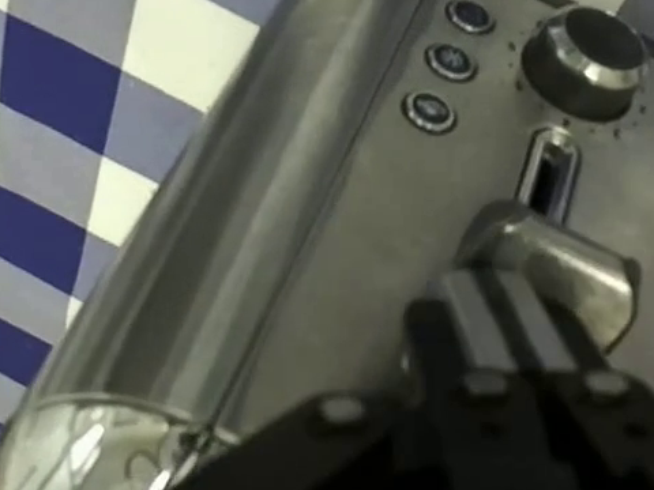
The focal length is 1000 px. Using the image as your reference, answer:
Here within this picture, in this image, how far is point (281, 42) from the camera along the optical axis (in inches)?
9.24

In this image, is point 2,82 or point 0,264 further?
point 0,264

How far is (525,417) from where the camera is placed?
4.82 inches

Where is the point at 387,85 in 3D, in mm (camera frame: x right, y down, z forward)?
(13, -35, 218)

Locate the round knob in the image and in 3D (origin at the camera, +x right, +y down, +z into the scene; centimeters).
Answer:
(587, 61), at (5.8, -4.1, 22.4)

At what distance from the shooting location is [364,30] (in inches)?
9.00

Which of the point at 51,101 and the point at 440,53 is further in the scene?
the point at 51,101

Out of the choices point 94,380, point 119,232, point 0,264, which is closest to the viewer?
point 94,380

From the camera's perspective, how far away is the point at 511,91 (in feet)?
0.752

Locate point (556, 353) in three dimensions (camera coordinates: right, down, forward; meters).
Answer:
(0.032, 0.015, 0.141)

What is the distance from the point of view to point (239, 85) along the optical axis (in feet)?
0.760

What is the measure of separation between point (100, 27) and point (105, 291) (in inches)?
5.99

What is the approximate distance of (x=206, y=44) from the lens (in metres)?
0.316

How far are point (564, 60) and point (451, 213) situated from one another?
0.051m

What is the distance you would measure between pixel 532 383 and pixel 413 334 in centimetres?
2.6

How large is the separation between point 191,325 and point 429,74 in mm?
85

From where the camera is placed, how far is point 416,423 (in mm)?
128

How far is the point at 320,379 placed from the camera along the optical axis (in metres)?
0.172
